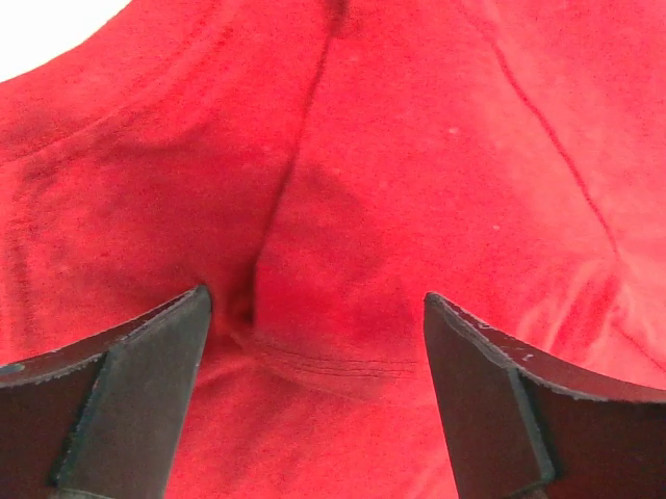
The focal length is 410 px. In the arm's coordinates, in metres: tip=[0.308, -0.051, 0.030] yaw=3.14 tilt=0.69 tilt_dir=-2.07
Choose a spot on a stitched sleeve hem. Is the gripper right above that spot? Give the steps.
Stitched sleeve hem: at (333, 364)
Spot straight below the gripper: (301, 284)
Error right in the image ≈ 0.012 m
Error up in the image ≈ -0.038 m
Image right, in the arm's axes = (cos(yaw), sin(yaw)) = (cos(3.14), sin(3.14)) = (-1.000, 0.002)
Image up, in the arm's axes = (-sin(yaw), cos(yaw)) = (-0.002, -1.000)
Move = error right × image right + error up × image up = 0.012 × (-1.000, 0.002) + (-0.038) × (-0.002, -1.000) = (-0.012, 0.038) m
Target = tip + move = (0.308, -0.051) + (-0.012, 0.038) = (0.296, -0.013) m
Distance to move = √((-0.012)² + 0.038²) = 0.040 m
Lined up (within 0.02 m)? 0.040 ≥ 0.02, so no
